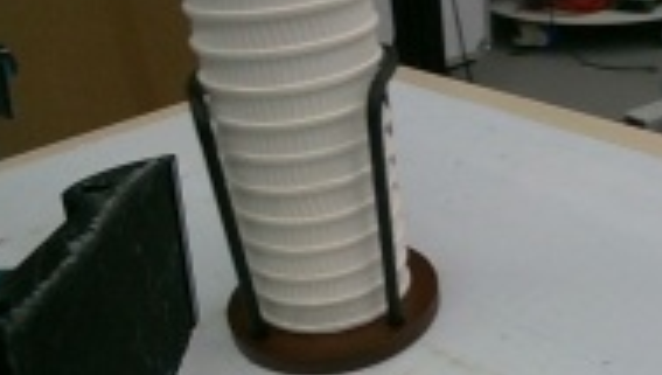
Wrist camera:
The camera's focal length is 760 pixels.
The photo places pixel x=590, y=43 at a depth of 293.0 cm.
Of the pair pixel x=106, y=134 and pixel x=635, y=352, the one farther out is pixel x=106, y=134.
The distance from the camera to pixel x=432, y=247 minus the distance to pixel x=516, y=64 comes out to -236.5 cm.
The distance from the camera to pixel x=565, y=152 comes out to 52.5 cm.
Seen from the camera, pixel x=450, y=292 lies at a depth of 38.9 cm.
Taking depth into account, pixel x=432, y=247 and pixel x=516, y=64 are 249.8 cm apart.
